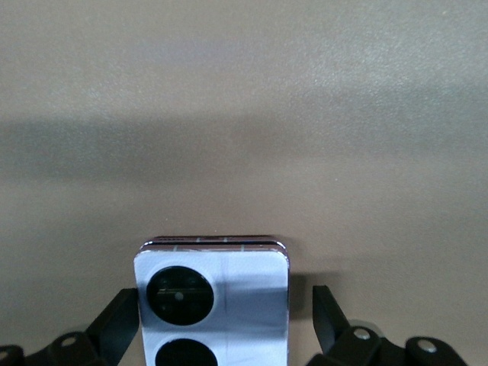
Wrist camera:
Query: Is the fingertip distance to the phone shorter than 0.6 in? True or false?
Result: false
